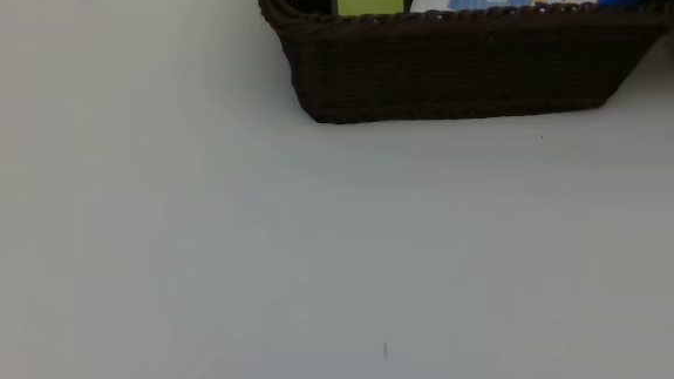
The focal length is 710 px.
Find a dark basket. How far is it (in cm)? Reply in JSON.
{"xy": [451, 72], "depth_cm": 53.2}
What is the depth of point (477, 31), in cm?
48.8
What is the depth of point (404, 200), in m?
0.530
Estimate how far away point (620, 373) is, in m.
0.448
